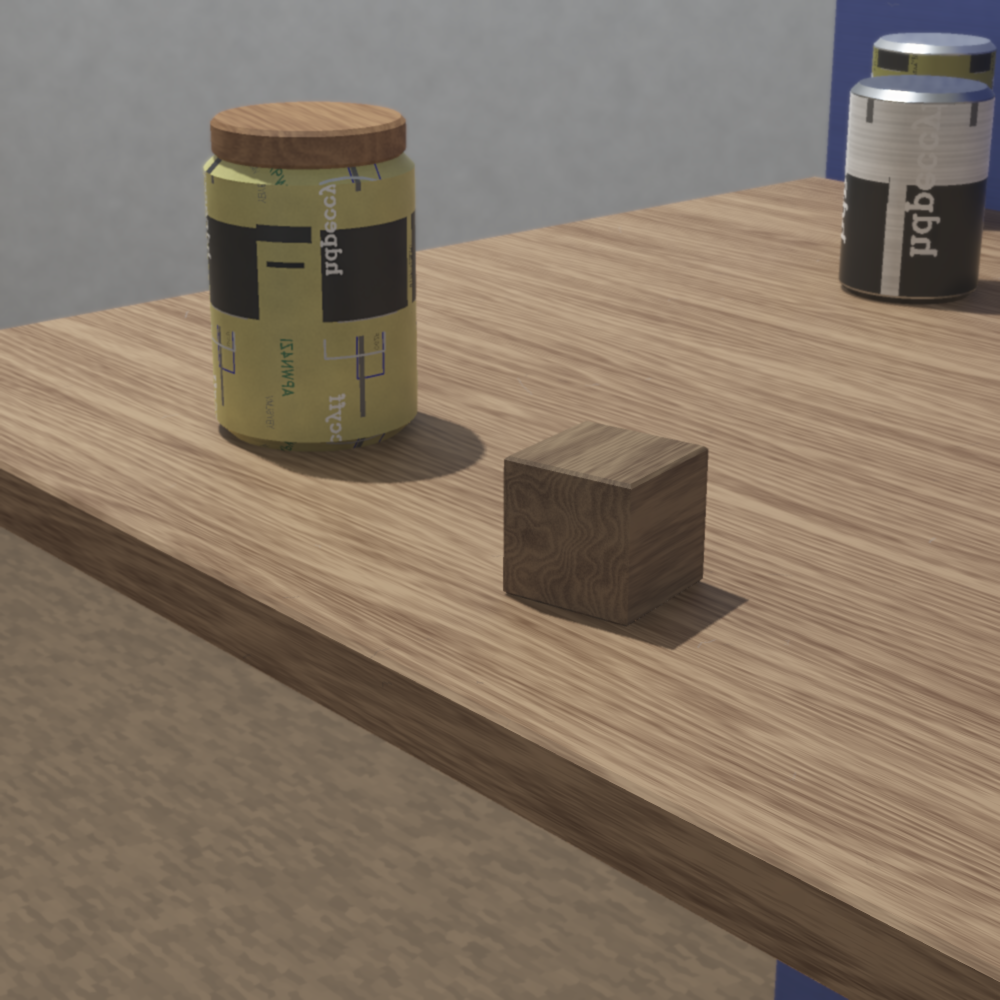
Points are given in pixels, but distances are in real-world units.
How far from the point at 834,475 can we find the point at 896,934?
325mm

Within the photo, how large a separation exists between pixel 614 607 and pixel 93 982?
4.982 feet

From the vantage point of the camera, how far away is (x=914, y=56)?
1.174 m

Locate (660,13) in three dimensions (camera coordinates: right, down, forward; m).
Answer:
(0.319, -0.966, 3.878)

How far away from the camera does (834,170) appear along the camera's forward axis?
4.534 feet

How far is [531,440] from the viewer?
2.663 ft

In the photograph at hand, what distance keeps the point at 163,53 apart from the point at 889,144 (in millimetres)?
3235

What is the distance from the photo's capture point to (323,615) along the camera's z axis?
64.0 cm

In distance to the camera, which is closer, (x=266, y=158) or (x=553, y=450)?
(x=553, y=450)

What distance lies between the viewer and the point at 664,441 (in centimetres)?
65.5

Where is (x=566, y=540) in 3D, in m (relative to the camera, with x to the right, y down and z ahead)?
(0.022, 0.013, 0.635)

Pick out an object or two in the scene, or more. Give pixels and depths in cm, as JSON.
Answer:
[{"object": "block", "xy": [604, 521], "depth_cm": 62.4}]

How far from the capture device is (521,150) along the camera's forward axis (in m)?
4.004

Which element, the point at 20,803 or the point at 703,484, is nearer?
the point at 703,484

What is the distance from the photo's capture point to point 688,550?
2.149 feet

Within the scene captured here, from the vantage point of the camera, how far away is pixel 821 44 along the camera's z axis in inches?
152.04

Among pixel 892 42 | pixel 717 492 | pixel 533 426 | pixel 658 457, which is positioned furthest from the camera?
pixel 892 42

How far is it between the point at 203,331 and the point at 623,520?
40.8 cm
